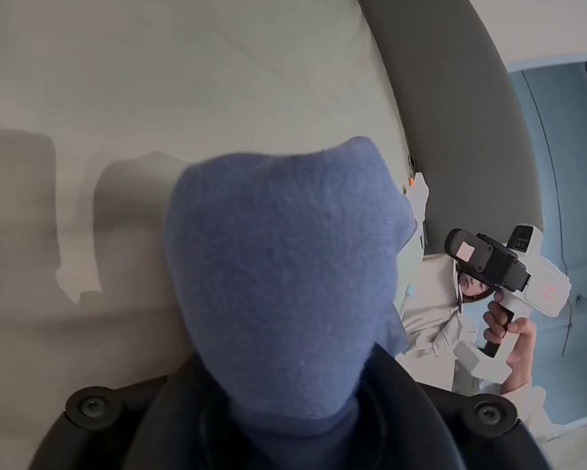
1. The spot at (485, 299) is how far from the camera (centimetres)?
97.2
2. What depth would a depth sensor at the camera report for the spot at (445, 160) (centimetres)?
79.4
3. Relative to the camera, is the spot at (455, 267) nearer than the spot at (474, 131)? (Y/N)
N
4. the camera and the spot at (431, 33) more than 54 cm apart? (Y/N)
Y
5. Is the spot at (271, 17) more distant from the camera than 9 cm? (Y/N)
Y
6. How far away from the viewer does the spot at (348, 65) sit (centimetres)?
34.2
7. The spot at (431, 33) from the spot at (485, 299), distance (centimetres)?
123.9
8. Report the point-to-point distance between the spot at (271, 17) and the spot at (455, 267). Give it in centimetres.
104.1
